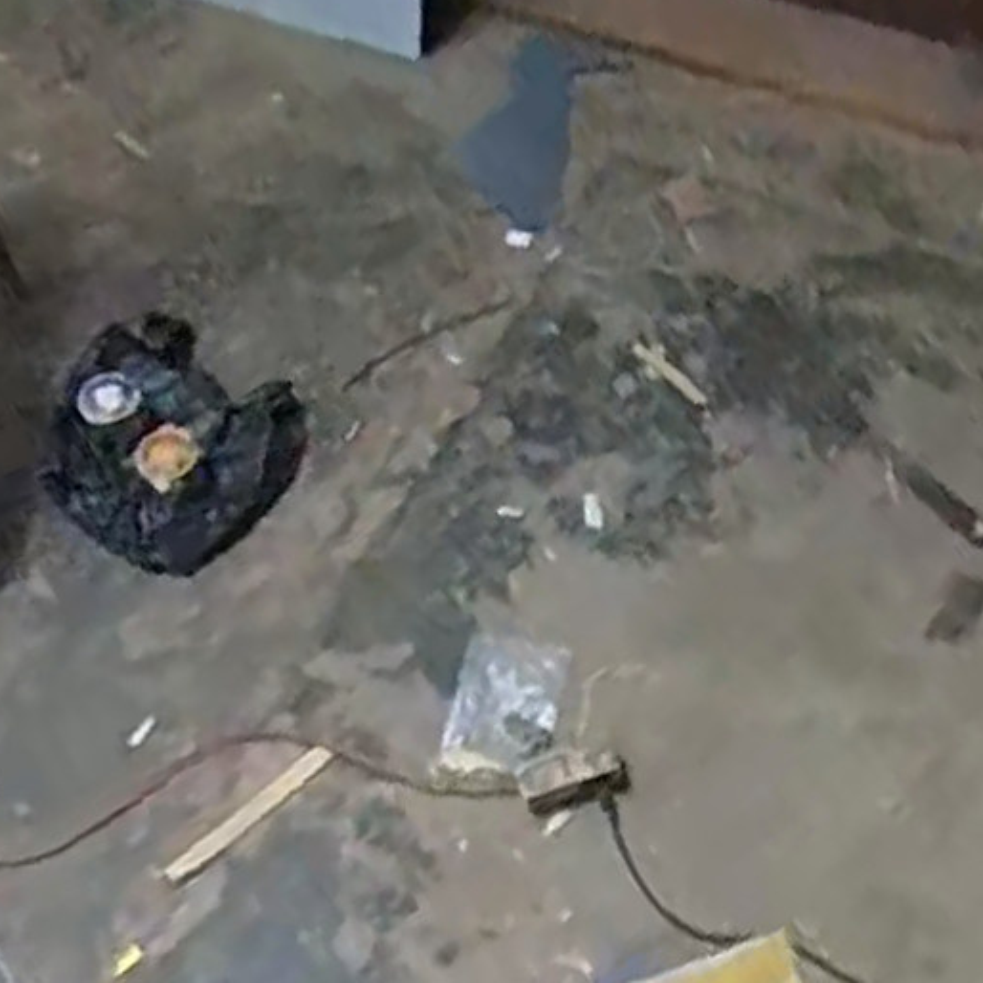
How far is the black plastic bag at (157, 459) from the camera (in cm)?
169.1
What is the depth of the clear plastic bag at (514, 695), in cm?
154.3
